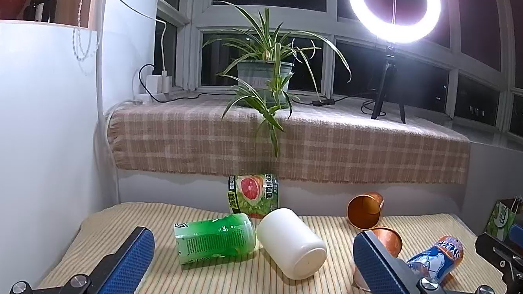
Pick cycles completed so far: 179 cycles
[request] For a two-finger grasp, how wide is the white cup at pixel (291, 242)?
[reply] 6.8 cm
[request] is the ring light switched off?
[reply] No, the ring light is on.
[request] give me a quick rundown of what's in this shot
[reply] A striped cloth surface holds a green container, a white cylindrical container, two copper-coloured cups and some printed packaging, with a potted plant and a lit ring light on a checked-cloth ledge by the windows behind.
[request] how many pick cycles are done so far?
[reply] 179 pick cycles are done so far.
